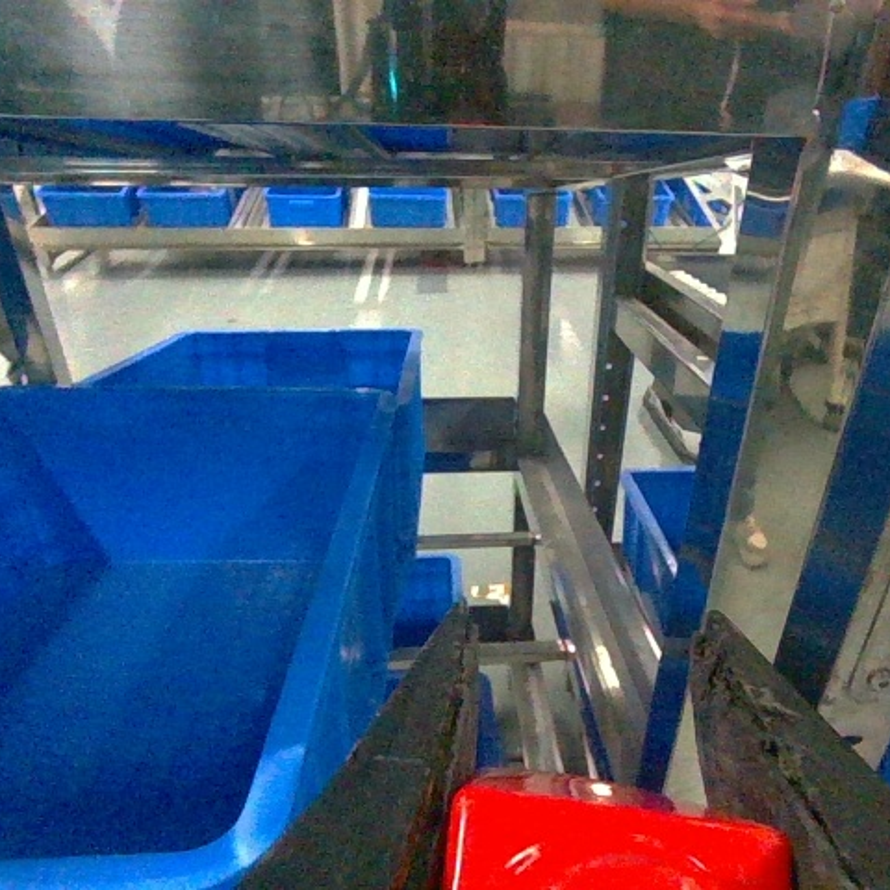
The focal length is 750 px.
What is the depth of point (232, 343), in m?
1.019
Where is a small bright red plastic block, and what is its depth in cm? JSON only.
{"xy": [527, 829], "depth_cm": 7.0}
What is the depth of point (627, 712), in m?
0.526
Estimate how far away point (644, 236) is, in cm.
91.7
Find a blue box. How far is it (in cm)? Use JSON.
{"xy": [152, 635], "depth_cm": 57.2}
